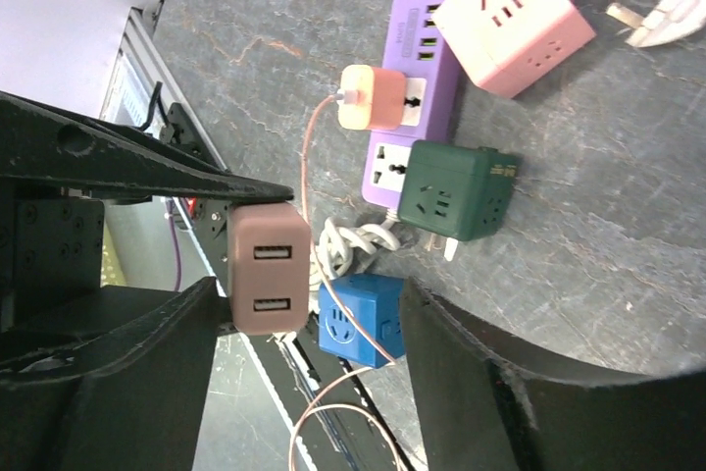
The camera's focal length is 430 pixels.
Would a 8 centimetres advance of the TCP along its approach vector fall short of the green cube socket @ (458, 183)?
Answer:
Yes
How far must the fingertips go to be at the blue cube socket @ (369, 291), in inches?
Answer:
7.1 inches
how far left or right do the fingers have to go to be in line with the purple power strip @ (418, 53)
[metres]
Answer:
0.076 metres to the right
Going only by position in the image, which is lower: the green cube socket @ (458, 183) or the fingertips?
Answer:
The fingertips
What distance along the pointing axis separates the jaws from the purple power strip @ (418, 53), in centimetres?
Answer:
21.2 centimetres
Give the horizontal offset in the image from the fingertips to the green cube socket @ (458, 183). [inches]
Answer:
3.6 inches to the right
